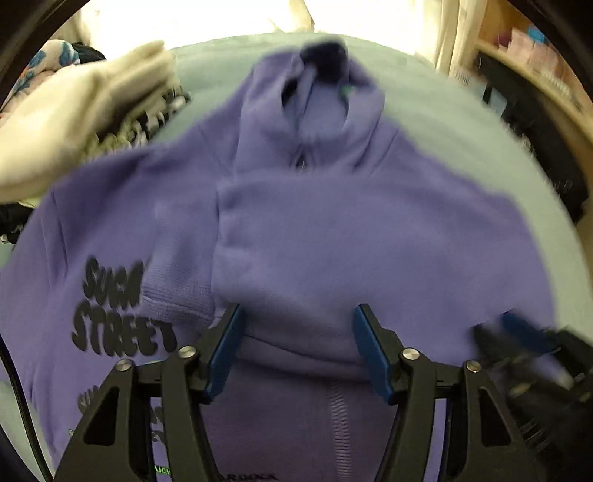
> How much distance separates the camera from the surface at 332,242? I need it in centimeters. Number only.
13.5
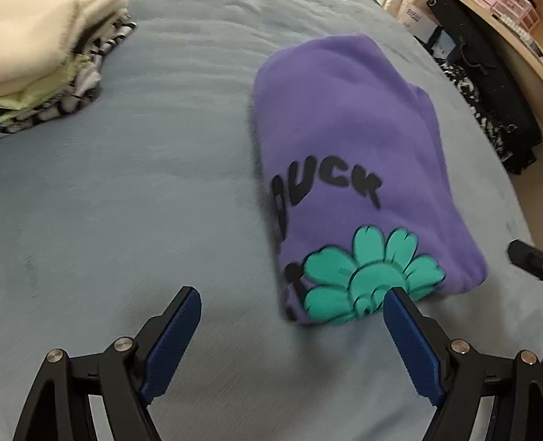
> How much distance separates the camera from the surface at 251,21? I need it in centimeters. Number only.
35.5
